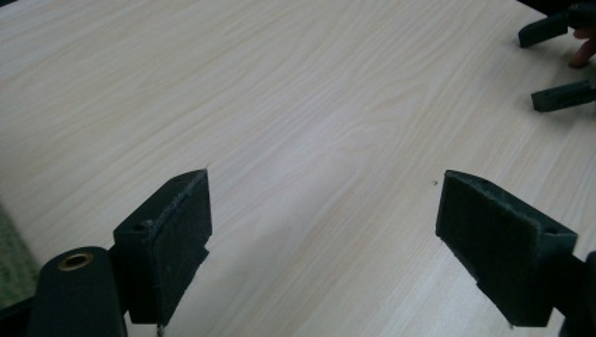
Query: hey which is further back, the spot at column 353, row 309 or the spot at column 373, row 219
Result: The spot at column 373, row 219.
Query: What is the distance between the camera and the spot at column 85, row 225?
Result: The depth is 21.0cm.
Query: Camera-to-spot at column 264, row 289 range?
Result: Looks like 20.0cm.
